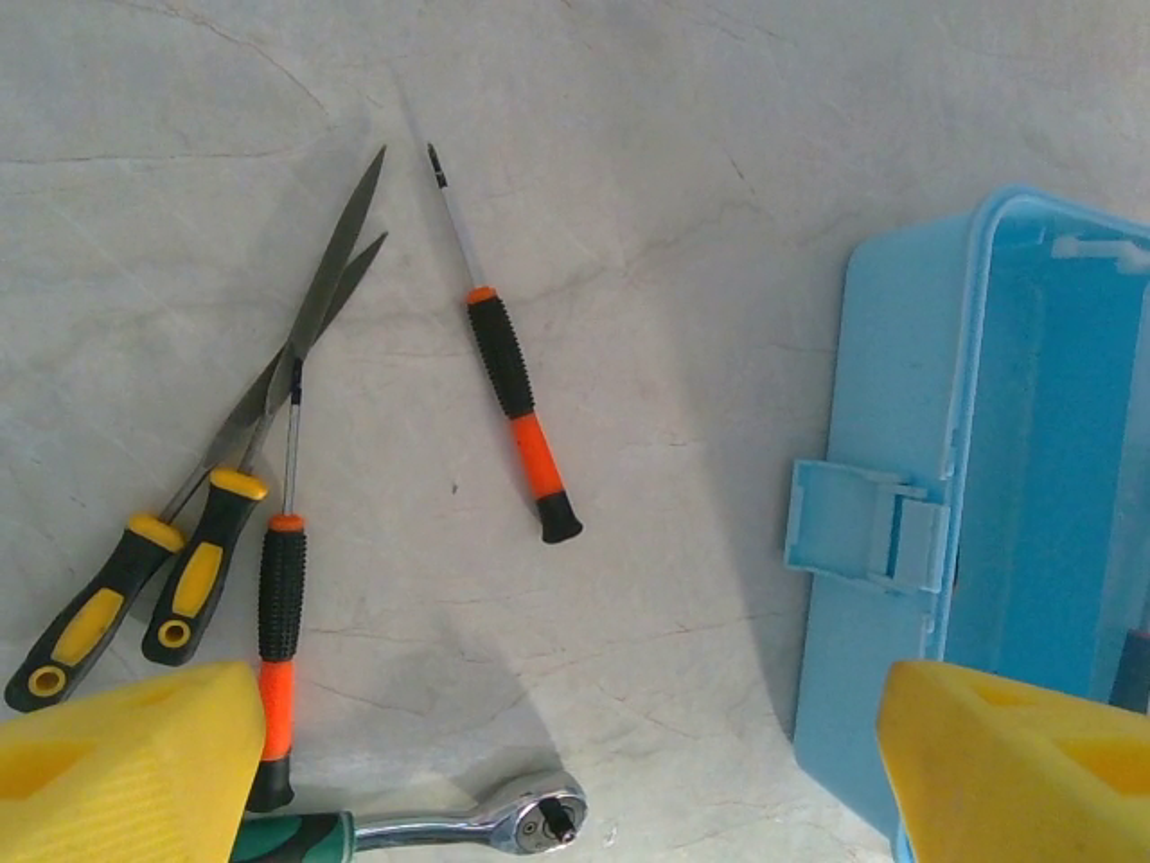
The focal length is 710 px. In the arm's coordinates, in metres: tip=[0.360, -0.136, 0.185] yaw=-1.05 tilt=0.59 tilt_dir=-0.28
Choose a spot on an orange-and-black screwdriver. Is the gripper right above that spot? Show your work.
Orange-and-black screwdriver: pixel (513, 405)
Where the gripper would land: (360, 513)
Offset right in the image: about 0.051 m
Offset up in the image: about 0.037 m
Image right, in the arm's axes = (cos(yaw), sin(yaw)) = (cos(-1.05), sin(-1.05)) = (0.498, -0.867)
Image up, in the arm's axes = (-sin(yaw), cos(yaw)) = (0.867, 0.498)
Move = offset right * image right + offset up * image up = 0.051 * (0.498, -0.867) + 0.037 * (0.867, 0.498) = (0.057, -0.026) m
Target = tip + move = (0.360, -0.136) + (0.057, -0.026) = (0.417, -0.162) m
Length of the move = sqrt(0.057^2 + (-0.026)^2) = 0.063 m
Lined up (within 0.02 m)? 0.063 >= 0.02, so no
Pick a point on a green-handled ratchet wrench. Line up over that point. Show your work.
Green-handled ratchet wrench: pixel (530, 818)
Where the gripper would land: (360, 513)
Offset right in the image: about 0.056 m
Offset up in the image: about -0.115 m
Image right, in the arm's axes = (cos(yaw), sin(yaw)) = (cos(-1.05), sin(-1.05)) = (0.498, -0.867)
Image up, in the arm's axes = (-sin(yaw), cos(yaw)) = (0.867, 0.498)
Move = offset right * image right + offset up * image up = 0.056 * (0.498, -0.867) + (-0.115) * (0.867, 0.498) = (-0.072, -0.106) m
Target = tip + move = (0.360, -0.136) + (-0.072, -0.106) = (0.288, -0.242) m
Length of the move = sqrt((-0.072)^2 + (-0.106)^2) = 0.128 m
Lined up already (within 0.02 m)? 0.128 >= 0.02, so no
